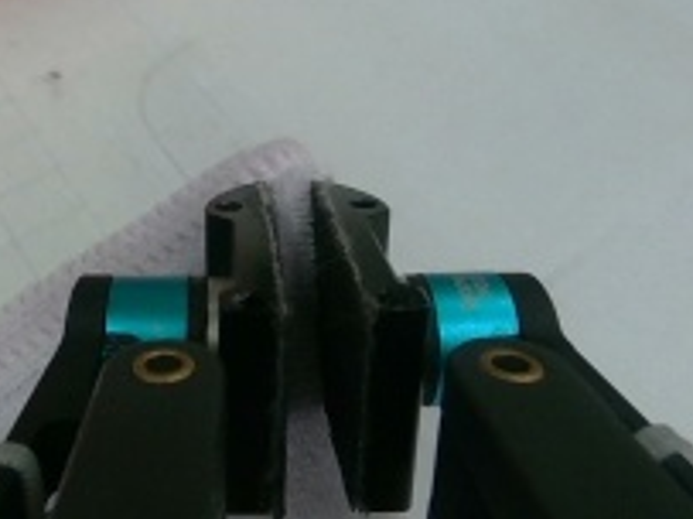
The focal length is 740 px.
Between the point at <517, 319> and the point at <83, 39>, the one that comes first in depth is the point at <517, 319>.
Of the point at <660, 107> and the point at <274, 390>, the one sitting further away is the point at <660, 107>.
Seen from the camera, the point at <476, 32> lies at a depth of 27 cm.
